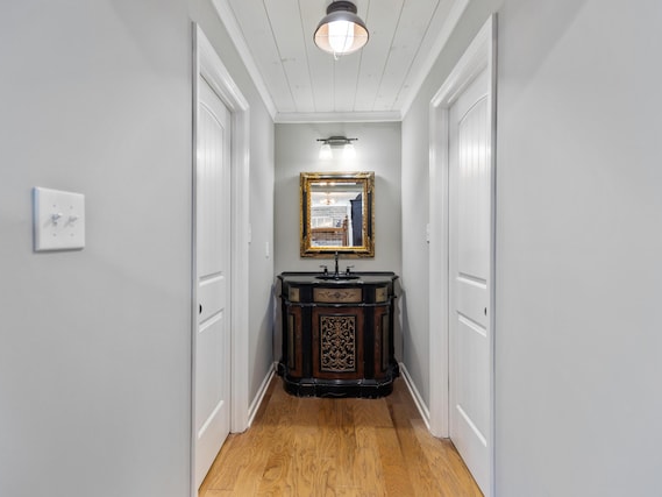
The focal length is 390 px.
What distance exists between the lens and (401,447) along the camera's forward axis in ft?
7.28

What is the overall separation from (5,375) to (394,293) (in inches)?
119

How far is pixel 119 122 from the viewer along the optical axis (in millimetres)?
984

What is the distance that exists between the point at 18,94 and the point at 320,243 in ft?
9.73

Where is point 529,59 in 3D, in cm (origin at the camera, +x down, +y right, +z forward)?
(-59, 62, 122)

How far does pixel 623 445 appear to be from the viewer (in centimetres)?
84

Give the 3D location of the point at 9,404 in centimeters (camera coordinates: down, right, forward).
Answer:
(27, -56, 65)

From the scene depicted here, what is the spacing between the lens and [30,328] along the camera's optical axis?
2.27 ft

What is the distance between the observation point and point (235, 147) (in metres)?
2.31

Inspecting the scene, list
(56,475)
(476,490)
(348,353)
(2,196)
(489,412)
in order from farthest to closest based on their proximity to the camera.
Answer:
(348,353), (476,490), (489,412), (56,475), (2,196)

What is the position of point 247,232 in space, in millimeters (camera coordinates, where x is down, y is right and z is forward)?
(-102, -523, 2383)

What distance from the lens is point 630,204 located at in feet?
2.67

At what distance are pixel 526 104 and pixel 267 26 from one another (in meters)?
1.44

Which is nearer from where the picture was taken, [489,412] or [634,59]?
[634,59]

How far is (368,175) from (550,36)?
8.08 ft

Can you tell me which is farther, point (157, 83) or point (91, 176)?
point (157, 83)

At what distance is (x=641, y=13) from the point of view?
78 cm

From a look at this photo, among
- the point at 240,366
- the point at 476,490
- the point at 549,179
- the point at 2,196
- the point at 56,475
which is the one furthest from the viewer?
the point at 240,366

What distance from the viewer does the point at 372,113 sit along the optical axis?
3.47 metres

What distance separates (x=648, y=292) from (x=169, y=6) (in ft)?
5.10

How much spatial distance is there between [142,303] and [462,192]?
167cm

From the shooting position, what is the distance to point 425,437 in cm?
234

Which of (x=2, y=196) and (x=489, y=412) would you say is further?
(x=489, y=412)
